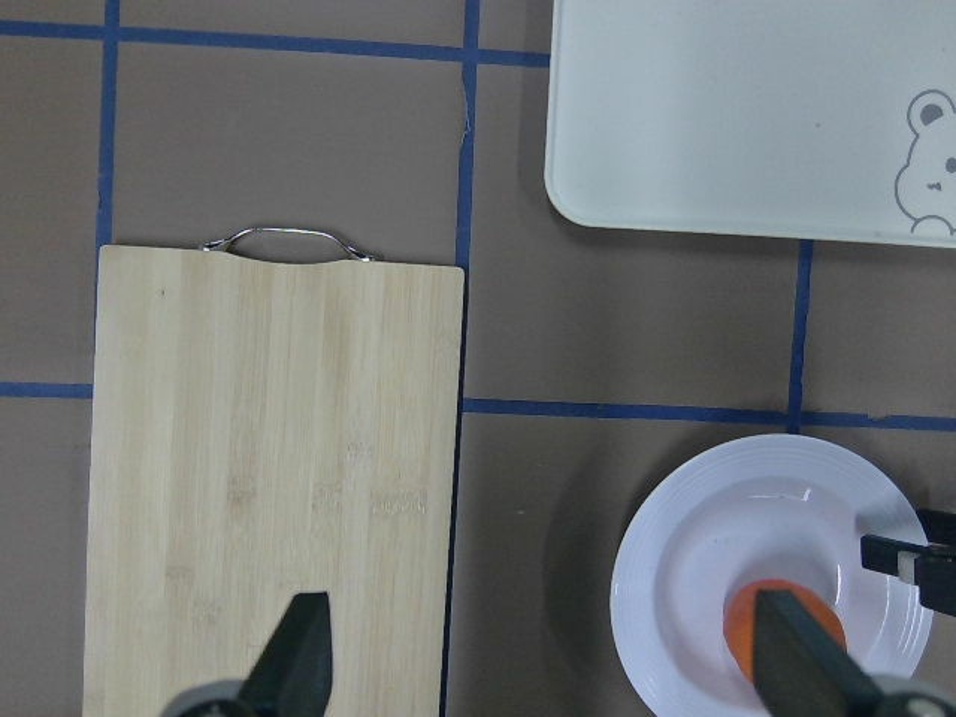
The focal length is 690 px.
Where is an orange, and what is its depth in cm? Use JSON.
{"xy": [741, 611], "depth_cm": 47.2}
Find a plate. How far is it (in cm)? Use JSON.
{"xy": [765, 507], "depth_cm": 48.4}
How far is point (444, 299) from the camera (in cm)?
47.5
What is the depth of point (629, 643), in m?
0.462
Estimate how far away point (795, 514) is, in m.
0.485
